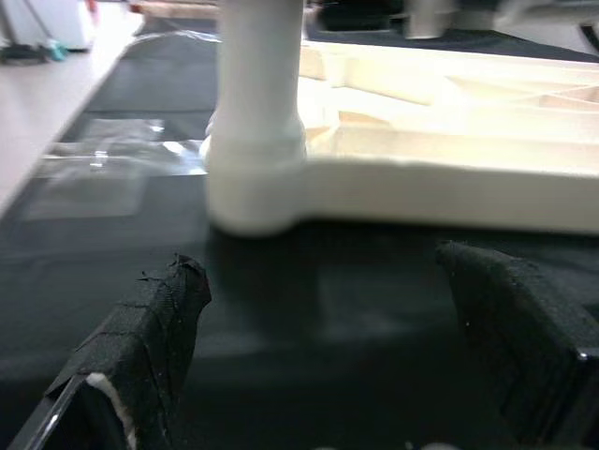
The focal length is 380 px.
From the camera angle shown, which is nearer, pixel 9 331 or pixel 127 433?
pixel 127 433

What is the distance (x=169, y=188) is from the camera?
0.25m

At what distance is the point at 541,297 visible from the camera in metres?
0.07

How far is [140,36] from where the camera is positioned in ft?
1.98

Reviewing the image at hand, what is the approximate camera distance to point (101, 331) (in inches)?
2.62

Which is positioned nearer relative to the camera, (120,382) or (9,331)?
(120,382)

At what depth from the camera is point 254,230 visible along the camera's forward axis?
21.2 centimetres

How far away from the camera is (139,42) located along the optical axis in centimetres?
57.2

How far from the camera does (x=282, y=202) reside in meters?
0.20

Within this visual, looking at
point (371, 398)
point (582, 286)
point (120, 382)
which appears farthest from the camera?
point (582, 286)

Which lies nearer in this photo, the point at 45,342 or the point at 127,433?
the point at 127,433

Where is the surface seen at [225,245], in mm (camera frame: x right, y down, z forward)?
(-44, 10, 212)

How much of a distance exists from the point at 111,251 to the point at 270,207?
0.288 feet

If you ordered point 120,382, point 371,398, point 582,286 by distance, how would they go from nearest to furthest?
1. point 120,382
2. point 371,398
3. point 582,286

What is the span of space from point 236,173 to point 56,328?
10.5cm

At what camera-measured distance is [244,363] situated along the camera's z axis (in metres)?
0.16

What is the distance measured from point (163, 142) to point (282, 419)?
241mm

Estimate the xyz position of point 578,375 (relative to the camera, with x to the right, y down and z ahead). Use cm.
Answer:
(4.4, 2.4, 6.0)

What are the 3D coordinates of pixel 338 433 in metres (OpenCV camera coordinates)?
(0.014, 0.079, 0.145)

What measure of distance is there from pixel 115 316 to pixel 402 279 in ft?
0.53

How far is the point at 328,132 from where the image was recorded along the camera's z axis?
0.723 ft
